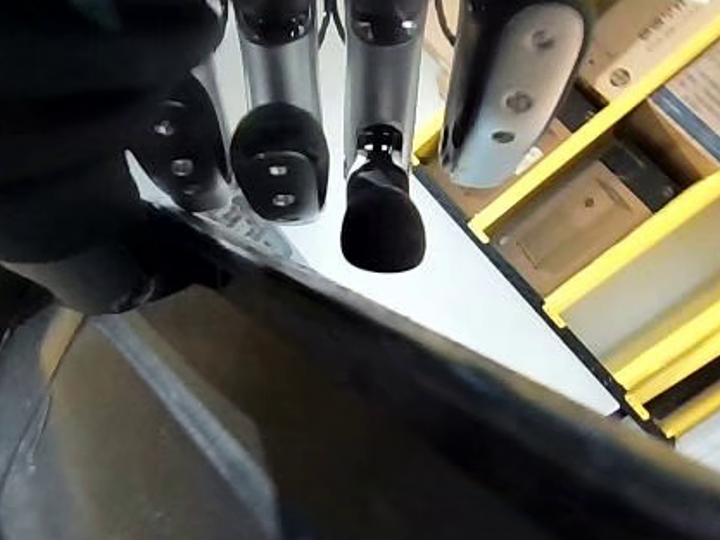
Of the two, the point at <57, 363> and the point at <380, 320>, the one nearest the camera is the point at <380, 320>.
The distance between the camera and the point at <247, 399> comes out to 8.9cm.
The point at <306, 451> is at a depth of 7.8cm.
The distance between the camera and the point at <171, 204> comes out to 10.6cm.
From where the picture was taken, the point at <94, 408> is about 11.2cm away.
